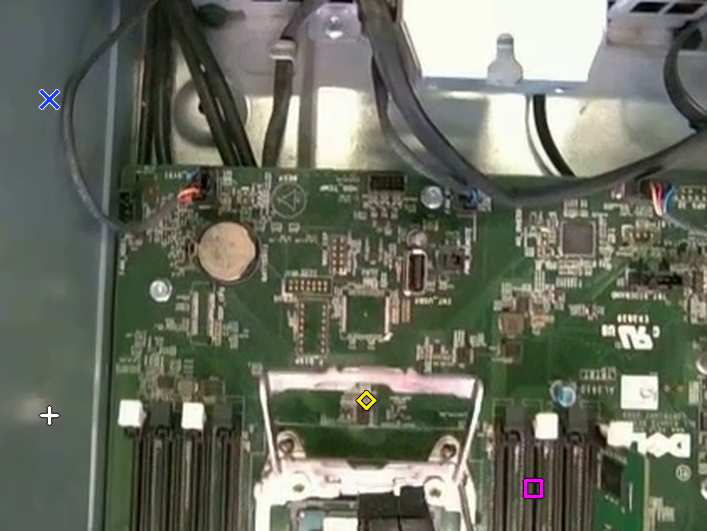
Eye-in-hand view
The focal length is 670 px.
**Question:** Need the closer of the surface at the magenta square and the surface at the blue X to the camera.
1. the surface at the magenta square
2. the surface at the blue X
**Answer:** 2

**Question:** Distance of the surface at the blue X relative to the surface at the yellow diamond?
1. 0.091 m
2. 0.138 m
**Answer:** 2

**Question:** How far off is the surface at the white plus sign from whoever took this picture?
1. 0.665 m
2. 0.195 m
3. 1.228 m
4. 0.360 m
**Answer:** 2

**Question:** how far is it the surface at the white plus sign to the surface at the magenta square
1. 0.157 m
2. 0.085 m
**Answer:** 1

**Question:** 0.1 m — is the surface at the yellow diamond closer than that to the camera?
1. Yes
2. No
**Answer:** 2

